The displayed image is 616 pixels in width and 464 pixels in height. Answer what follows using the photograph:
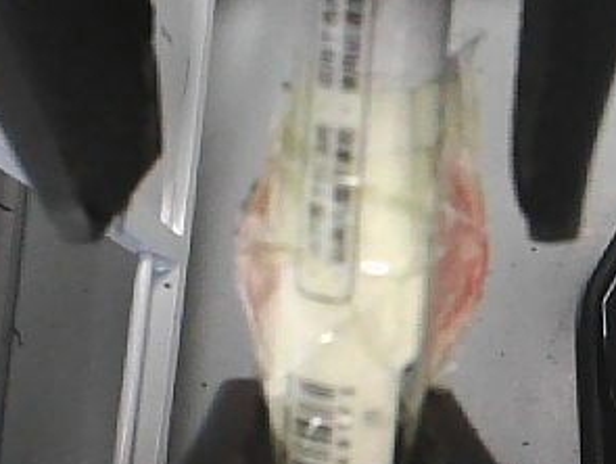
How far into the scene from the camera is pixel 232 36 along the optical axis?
3.790ft

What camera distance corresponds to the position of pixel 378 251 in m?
0.095

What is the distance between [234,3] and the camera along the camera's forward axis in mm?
1164

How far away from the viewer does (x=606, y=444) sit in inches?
35.83

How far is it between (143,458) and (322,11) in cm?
58.7

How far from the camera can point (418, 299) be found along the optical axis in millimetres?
99

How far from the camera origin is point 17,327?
110.7 centimetres

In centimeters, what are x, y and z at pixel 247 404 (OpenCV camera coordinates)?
(-0.6, 1.7, 10.6)

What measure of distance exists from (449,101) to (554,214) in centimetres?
1.4

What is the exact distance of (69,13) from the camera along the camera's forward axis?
89 mm

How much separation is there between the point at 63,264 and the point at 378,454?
3.427ft

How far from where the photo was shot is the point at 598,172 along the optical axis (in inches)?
41.78

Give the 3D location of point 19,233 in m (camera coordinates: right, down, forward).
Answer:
(-0.308, 0.000, 1.117)

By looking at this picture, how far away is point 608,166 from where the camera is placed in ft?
3.482

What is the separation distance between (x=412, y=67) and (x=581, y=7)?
1.8 cm

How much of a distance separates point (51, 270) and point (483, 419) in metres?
0.477

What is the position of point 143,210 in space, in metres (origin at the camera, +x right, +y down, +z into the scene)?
(-0.099, -0.013, 0.623)
